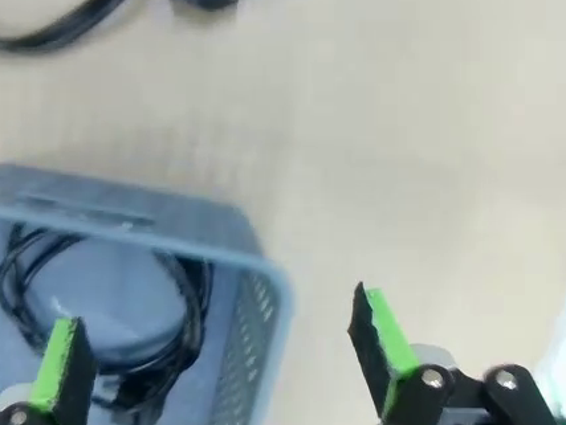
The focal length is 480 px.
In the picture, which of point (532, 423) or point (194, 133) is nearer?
point (532, 423)

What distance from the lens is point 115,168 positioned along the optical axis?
12.37 inches

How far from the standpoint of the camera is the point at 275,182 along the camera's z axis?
0.33 meters

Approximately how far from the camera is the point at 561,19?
0.33 meters

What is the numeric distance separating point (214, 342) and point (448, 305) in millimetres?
192

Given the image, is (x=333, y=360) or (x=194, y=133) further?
(x=333, y=360)

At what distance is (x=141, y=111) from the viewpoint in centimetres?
30.7

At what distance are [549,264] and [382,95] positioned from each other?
21.9 centimetres

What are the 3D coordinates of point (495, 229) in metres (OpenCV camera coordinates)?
(0.173, 0.015, 0.366)

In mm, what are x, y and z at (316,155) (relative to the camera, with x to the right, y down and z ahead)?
(23, -39, 331)

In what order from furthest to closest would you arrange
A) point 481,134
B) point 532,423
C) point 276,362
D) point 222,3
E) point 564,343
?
point 564,343, point 481,134, point 222,3, point 276,362, point 532,423

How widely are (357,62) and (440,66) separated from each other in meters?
0.06

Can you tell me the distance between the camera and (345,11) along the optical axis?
0.31 metres

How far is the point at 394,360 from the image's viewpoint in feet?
0.36

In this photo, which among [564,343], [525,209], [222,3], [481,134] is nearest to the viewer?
[222,3]

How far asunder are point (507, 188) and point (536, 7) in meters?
0.15

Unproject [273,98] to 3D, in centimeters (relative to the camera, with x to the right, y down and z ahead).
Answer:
(-0.5, -7.6, 31.7)

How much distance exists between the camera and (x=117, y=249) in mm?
330

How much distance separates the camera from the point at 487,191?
0.36 meters

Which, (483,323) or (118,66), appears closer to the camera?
(118,66)

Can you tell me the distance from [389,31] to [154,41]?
161 mm

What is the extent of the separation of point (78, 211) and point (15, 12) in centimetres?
16.9

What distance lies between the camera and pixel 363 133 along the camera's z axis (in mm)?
331
